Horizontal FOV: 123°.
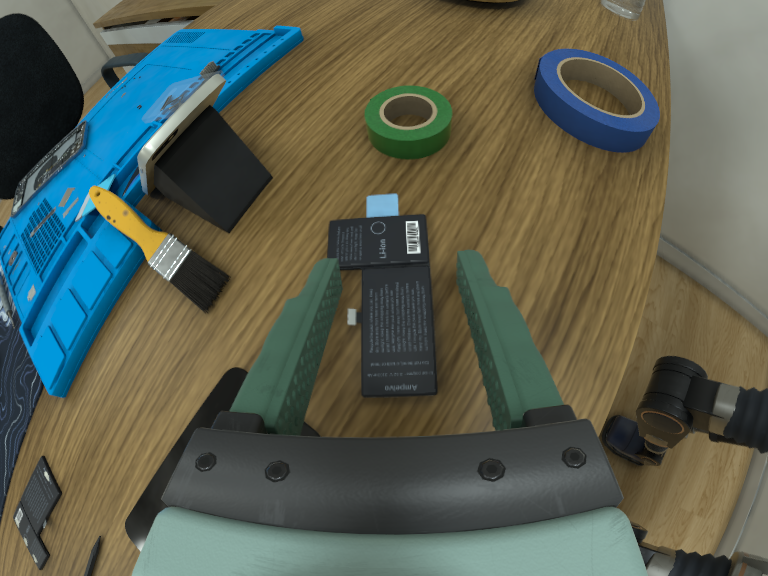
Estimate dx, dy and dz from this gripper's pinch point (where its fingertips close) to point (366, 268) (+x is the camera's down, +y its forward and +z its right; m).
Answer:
(-0.003, 0.036, -0.017)

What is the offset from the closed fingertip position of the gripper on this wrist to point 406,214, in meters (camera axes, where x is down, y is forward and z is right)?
(-0.038, 0.052, 0.007)

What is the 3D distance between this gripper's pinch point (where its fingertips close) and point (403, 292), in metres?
0.03

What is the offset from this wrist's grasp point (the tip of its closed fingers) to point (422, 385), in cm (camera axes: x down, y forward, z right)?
(5.8, 0.9, 1.3)

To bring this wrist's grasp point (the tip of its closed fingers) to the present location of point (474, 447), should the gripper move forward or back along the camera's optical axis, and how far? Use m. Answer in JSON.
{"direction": "back", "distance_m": 0.111}

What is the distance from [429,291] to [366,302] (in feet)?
0.12

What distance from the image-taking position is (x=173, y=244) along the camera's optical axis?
21.1 cm

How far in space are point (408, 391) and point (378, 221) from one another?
0.10m

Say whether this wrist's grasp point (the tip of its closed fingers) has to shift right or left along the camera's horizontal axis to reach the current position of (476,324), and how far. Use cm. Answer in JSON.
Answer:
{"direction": "right", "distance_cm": 2.5}

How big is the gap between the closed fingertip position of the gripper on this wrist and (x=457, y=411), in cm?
7.9

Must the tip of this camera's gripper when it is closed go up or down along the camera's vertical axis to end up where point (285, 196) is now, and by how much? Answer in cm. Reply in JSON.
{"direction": "up", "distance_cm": 5.5}

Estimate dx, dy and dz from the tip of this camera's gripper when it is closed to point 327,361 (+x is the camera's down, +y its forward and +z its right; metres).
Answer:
(0.049, 0.023, -0.038)

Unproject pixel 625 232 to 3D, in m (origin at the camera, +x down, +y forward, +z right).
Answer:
(-0.038, 0.202, 0.164)

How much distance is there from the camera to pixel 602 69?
239 millimetres

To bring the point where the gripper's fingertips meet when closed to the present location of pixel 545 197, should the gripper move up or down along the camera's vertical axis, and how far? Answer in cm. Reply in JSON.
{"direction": "up", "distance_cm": 5.2}

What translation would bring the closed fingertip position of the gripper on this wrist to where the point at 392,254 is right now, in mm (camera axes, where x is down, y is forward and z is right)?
(-11, 38, -2)

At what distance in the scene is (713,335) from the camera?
32.91 inches

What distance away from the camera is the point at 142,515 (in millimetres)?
160

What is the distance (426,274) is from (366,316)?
0.134 feet

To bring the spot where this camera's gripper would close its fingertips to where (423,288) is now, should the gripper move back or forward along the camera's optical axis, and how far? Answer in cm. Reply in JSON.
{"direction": "forward", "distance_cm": 2.8}
